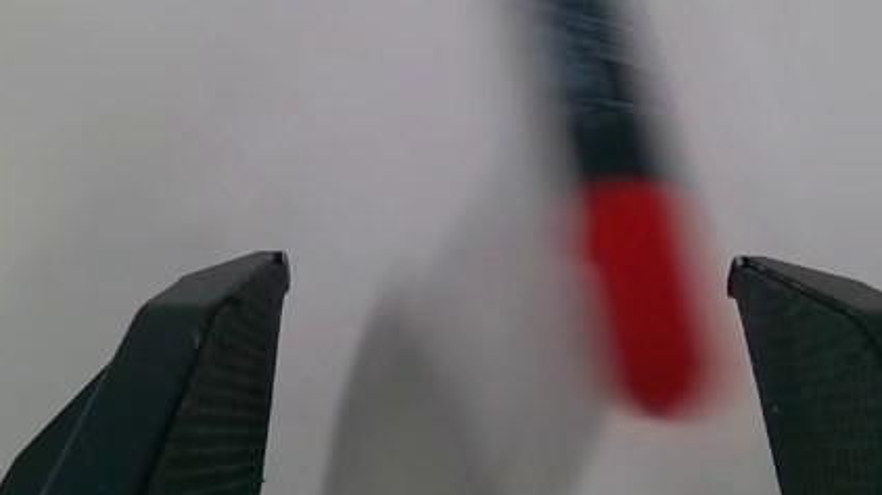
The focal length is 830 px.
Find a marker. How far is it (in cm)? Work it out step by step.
Location: (600, 163)
Edges: (563, 129), (642, 110)
Apparent size = √((642 - 563)² + (129 - 110)²) = 81 px
Actual size ≈ 1.4 cm
Depth = focal length × actual size / apparent size = 830 × 1.4 / 81 = 14.3 cm
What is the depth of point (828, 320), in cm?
7.9
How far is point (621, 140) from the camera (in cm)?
13.7
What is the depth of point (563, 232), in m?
0.131
